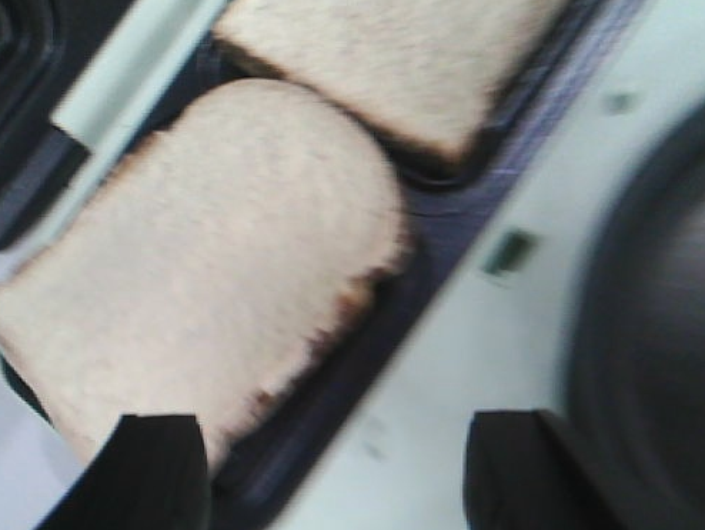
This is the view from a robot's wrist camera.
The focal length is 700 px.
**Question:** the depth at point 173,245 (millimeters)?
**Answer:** 233

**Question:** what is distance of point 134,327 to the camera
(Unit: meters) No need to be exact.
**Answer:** 0.23

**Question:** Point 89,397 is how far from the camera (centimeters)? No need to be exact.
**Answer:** 23

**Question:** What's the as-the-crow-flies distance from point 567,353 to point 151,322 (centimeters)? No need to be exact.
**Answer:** 13

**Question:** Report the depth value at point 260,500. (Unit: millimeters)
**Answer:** 220

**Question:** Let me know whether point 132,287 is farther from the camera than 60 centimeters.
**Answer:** No

